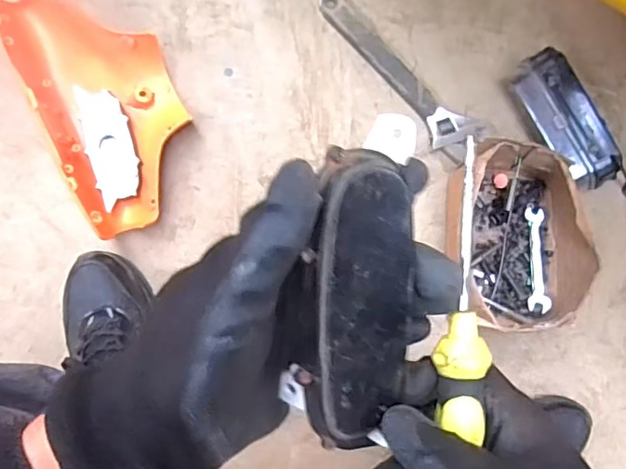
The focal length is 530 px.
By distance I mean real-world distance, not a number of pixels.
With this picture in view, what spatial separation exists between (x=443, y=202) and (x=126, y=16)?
46.3 centimetres

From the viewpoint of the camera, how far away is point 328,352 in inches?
8.50

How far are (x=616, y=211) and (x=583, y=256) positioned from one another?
13.3 cm

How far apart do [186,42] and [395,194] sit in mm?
569

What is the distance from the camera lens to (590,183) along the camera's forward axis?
0.67 metres

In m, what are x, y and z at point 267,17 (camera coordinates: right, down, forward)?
(-0.058, -0.281, 0.711)

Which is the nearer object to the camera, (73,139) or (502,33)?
(73,139)

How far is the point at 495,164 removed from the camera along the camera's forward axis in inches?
27.26

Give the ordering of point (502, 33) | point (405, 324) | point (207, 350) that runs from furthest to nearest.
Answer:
point (502, 33), point (405, 324), point (207, 350)

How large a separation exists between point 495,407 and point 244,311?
137 mm

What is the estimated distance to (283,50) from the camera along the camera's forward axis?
2.314ft

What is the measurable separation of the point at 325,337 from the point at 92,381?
0.290 feet

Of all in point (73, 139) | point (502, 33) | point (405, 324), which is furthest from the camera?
point (502, 33)

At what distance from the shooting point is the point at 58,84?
64.9cm

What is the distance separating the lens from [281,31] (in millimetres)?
708

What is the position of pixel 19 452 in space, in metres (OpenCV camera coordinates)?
(-0.103, 0.077, 0.193)

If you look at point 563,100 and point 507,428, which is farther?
point 563,100

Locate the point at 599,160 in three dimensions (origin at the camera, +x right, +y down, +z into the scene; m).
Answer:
(0.358, -0.092, 0.648)

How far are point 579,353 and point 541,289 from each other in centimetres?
10.4

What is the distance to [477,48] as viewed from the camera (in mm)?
724

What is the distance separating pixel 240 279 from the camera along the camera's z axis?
184 mm

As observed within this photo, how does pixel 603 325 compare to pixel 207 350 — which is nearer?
pixel 207 350

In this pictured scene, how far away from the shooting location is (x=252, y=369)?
20.5 centimetres
